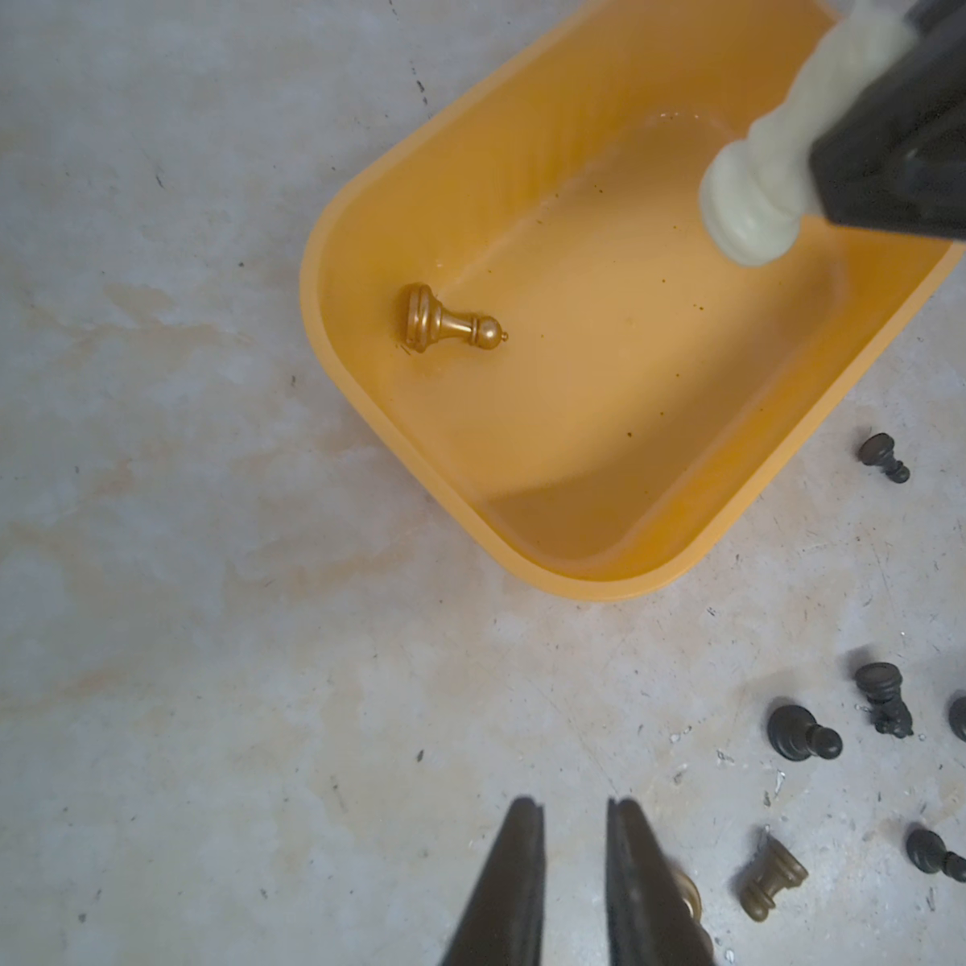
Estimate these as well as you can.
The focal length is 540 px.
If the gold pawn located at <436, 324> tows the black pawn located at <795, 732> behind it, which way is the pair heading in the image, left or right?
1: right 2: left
2
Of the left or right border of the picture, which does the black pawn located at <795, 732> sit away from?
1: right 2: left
2
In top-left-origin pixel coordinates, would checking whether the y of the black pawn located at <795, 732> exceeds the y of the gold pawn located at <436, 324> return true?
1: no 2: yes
2
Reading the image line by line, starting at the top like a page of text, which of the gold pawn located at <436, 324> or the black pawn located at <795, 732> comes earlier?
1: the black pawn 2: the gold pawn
2
